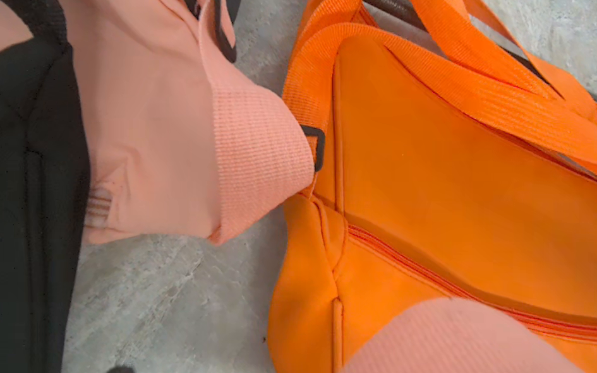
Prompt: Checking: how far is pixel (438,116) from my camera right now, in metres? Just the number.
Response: 0.26

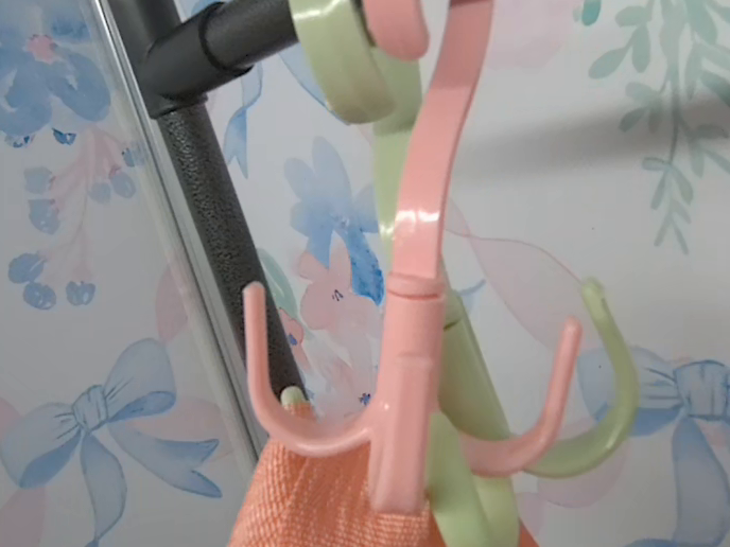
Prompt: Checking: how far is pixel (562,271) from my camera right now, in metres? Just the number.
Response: 0.39

